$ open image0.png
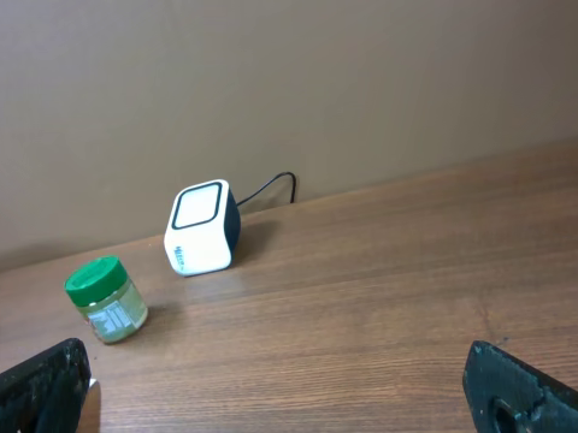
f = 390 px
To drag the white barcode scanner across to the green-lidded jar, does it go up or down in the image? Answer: down
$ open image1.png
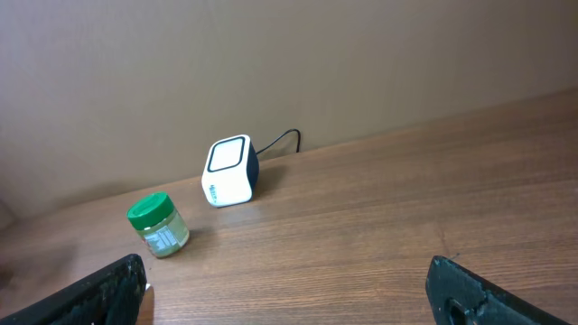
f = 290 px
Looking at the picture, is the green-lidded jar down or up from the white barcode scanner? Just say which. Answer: down
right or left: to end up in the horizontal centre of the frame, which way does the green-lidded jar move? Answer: right
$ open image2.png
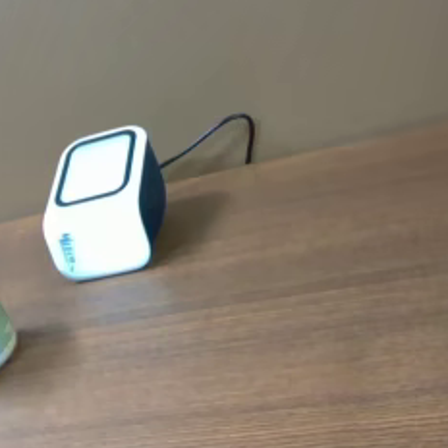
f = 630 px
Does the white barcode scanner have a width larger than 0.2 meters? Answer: no
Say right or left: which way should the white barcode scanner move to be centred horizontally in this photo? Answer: right
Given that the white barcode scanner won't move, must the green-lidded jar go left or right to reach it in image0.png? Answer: right
